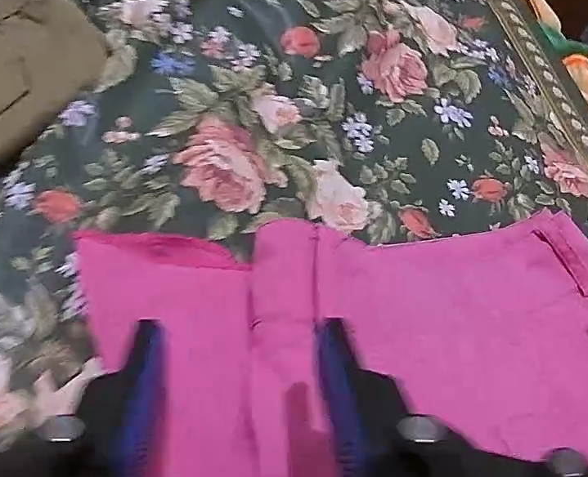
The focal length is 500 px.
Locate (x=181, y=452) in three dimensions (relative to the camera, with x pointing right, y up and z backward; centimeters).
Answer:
(-3.3, -6.7, -14.4)

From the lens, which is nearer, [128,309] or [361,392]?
[361,392]

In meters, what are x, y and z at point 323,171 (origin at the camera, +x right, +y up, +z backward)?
(0.017, 0.038, -0.287)

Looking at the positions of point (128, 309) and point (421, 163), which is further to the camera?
point (421, 163)

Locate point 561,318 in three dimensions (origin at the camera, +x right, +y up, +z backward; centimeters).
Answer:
(13.7, -4.2, -22.8)

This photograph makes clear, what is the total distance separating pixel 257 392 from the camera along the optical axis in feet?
0.539

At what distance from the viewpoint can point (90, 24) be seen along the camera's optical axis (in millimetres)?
307

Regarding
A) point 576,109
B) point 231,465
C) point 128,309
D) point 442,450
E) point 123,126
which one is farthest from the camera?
point 576,109

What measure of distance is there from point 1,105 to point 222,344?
263 millimetres

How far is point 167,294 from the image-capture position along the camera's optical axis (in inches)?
7.06

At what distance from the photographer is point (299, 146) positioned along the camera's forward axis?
0.295 metres

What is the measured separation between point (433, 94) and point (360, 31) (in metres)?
0.069

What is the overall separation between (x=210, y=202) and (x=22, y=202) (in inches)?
3.79

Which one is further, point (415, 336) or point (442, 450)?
point (415, 336)

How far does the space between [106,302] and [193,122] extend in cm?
13.3

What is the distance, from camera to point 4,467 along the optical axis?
65 mm

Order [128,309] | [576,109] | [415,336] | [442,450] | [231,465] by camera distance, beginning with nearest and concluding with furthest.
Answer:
[442,450] < [231,465] < [128,309] < [415,336] < [576,109]

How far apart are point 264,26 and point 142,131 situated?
122 mm

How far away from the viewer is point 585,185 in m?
0.331

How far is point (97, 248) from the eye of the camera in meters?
0.181

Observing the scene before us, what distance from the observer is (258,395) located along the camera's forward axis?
0.164 metres

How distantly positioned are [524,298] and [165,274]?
0.570ft

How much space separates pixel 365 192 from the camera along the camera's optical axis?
0.292 meters
